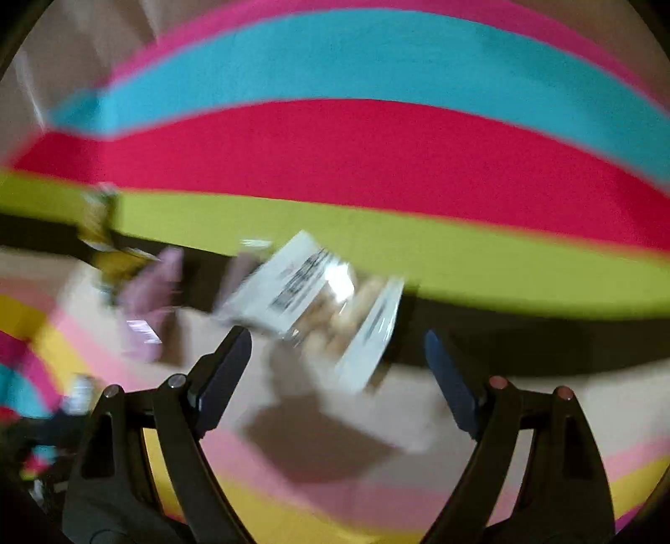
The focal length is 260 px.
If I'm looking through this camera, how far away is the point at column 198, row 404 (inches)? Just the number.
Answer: 2.7
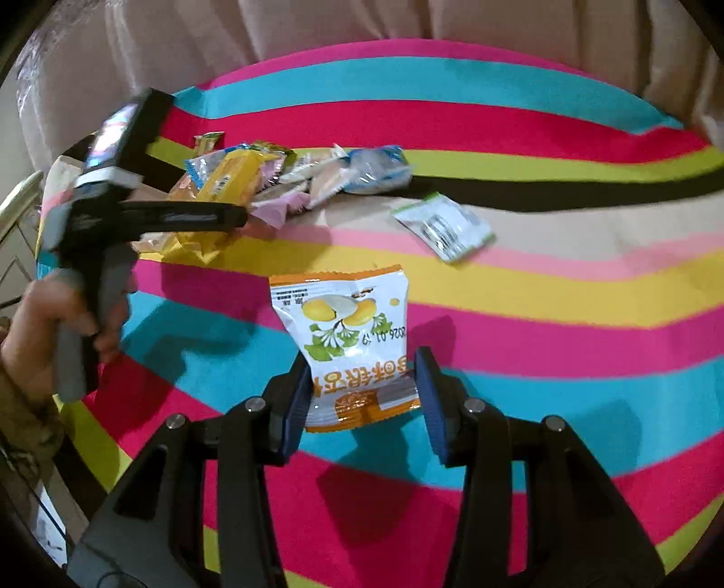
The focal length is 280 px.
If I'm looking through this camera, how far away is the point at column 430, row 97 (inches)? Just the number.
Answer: 10.3
